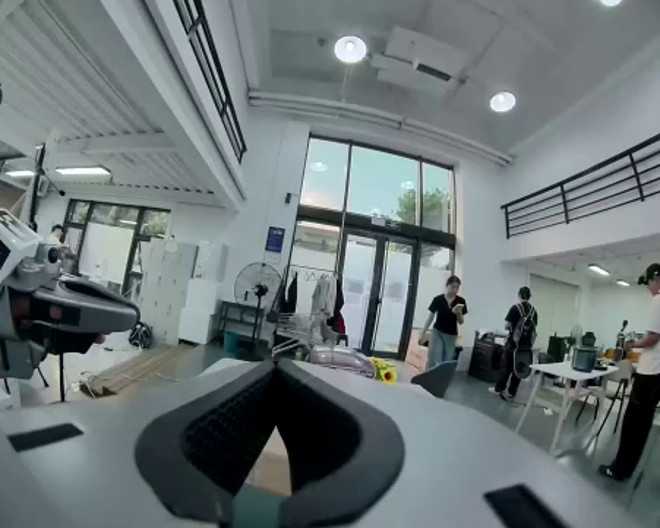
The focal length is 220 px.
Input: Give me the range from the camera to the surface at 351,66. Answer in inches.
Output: 134.1in.
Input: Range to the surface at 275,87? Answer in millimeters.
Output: 3861mm.
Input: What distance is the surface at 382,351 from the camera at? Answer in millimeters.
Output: 4246mm.
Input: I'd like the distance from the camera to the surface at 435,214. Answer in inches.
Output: 186.3in.
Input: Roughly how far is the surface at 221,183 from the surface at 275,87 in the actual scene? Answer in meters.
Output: 3.017m.
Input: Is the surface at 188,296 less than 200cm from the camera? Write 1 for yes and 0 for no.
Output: 0
